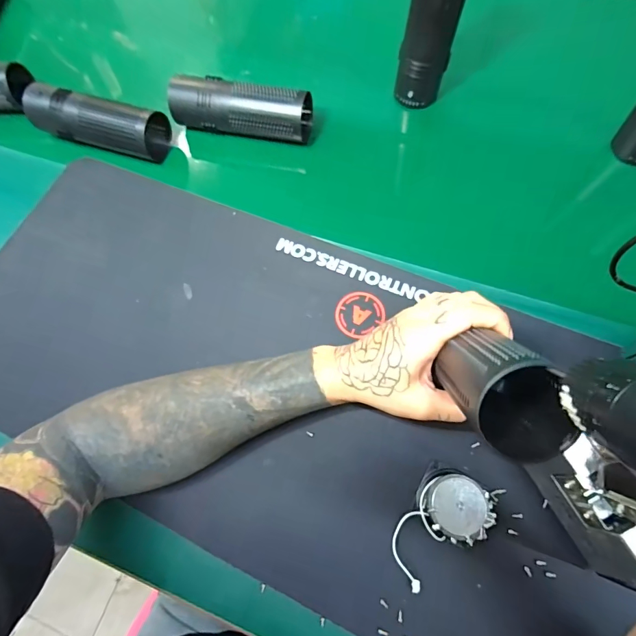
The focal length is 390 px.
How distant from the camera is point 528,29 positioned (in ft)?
1.470

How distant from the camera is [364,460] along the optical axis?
336 mm

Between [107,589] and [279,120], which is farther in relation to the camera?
[107,589]

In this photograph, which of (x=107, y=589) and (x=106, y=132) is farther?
(x=107, y=589)

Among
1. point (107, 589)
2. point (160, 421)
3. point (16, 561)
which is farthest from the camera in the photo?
point (107, 589)

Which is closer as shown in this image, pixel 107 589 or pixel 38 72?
pixel 107 589

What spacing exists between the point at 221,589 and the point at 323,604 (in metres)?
0.083

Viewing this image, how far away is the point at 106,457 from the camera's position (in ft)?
0.901

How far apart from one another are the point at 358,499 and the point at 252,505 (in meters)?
0.089

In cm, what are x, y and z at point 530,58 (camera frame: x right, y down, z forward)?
(25.0, -30.5, 45.9)

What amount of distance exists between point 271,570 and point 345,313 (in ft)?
0.750

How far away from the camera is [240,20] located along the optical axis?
47.81 inches

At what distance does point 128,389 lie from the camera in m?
0.299

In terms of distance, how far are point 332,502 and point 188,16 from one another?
1399 millimetres

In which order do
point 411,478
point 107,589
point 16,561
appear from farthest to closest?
point 107,589 > point 411,478 > point 16,561

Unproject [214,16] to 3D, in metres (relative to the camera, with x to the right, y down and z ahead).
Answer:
(-0.317, -0.920, 1.192)

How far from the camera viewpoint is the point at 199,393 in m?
0.300

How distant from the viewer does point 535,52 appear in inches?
17.89

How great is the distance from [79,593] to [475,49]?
1327mm

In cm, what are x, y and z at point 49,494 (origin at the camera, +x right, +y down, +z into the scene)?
(-16.4, 10.8, 23.8)

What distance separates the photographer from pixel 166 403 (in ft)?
0.961

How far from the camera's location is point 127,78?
125.9cm

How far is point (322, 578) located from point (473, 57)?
596 millimetres
